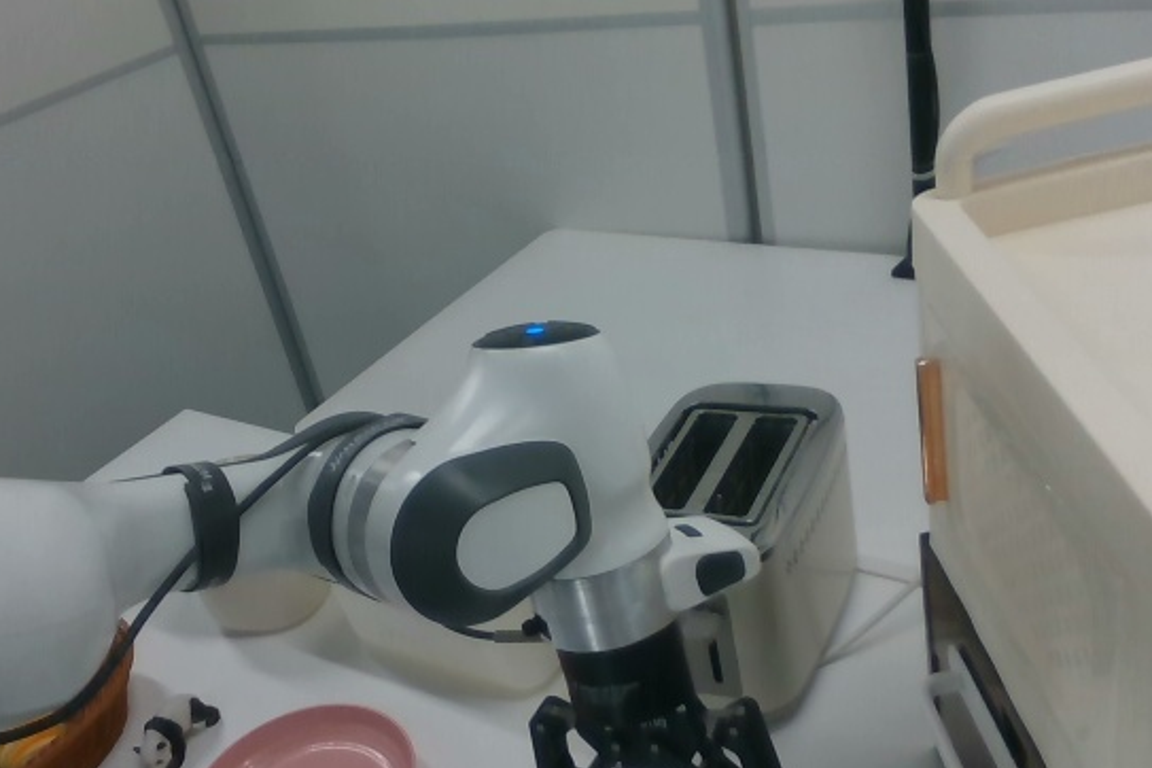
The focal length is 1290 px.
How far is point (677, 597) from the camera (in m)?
0.715
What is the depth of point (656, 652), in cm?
72.2
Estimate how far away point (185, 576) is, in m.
0.664
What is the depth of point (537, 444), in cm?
64.9
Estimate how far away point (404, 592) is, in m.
0.629
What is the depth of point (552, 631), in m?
0.721
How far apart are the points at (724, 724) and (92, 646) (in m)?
0.374
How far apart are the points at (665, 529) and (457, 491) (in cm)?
15.2
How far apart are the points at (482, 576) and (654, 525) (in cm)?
12.3
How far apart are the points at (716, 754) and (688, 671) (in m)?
0.063
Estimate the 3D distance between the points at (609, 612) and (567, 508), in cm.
8.2
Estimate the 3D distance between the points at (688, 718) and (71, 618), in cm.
37.3
